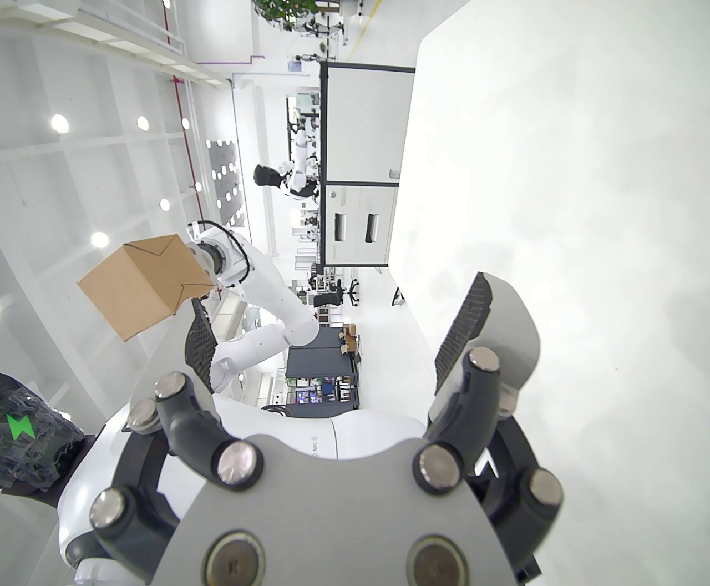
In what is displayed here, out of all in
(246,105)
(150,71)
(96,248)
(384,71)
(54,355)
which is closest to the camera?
(384,71)

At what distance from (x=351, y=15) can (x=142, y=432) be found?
5305 millimetres

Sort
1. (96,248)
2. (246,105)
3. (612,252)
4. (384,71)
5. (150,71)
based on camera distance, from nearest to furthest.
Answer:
1. (612,252)
2. (384,71)
3. (96,248)
4. (150,71)
5. (246,105)

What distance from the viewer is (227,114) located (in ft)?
19.981

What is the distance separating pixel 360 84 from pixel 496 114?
0.645 metres

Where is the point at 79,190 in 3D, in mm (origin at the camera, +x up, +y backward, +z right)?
(1334, -3646, -3806)

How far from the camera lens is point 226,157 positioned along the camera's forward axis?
6.424 m

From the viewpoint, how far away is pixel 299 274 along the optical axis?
22.525ft

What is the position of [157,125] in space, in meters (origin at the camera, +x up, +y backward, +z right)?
(3.151, -5.128, -3.686)

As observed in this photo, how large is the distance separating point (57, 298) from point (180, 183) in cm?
354.2

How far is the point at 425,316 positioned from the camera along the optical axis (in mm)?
573

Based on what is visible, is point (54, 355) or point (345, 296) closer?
point (54, 355)

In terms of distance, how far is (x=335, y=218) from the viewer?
1.023 m

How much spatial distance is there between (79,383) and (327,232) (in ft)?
15.494

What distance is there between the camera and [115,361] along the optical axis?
4156 millimetres

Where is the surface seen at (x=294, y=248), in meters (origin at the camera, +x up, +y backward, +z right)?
(0.865, -6.888, -1.253)

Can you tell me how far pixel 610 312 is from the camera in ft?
0.660

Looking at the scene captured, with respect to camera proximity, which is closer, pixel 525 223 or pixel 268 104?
pixel 525 223

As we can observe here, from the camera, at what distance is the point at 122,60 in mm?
4164

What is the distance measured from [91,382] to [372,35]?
6.163 metres

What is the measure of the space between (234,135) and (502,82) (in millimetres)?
7311

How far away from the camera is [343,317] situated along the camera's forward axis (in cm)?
567.5

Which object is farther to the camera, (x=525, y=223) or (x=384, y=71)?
(x=384, y=71)
